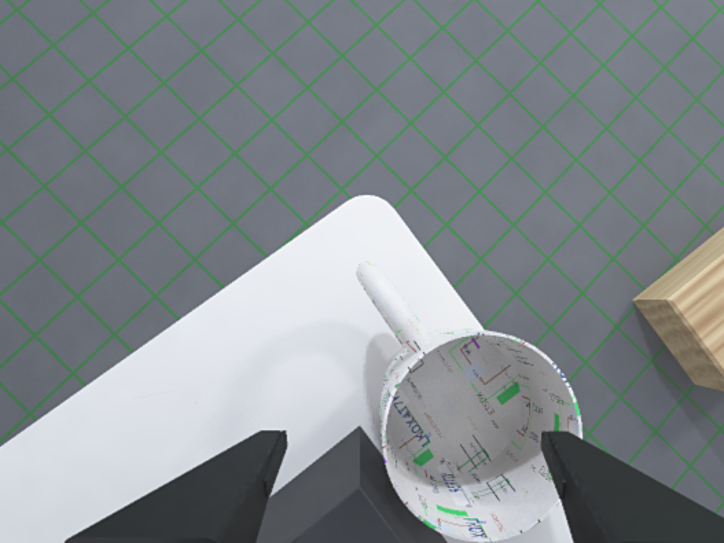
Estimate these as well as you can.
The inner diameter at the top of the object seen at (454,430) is 6.9 centimetres.
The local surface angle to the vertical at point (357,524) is 90°.
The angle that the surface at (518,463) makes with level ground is 87°.
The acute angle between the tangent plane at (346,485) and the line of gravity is 0°.
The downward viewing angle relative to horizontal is 86°.
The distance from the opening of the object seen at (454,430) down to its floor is 5.6 centimetres.
